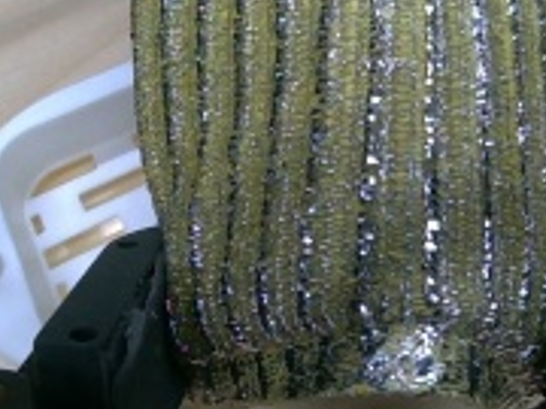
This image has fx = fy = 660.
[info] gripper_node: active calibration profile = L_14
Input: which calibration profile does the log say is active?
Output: L_14
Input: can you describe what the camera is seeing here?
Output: a ribbed, olive-yellow fabric-like thing with sparkly silver and dark stripes fills most of the view. to the left there's a white plastic item with slots in it, resting on what looks like a light wooden surface. a black gripper part pokes in at the lower left.
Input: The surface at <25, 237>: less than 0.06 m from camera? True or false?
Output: False.
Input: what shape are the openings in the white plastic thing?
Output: mostly long, narrow slots
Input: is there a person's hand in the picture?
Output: no, none in view
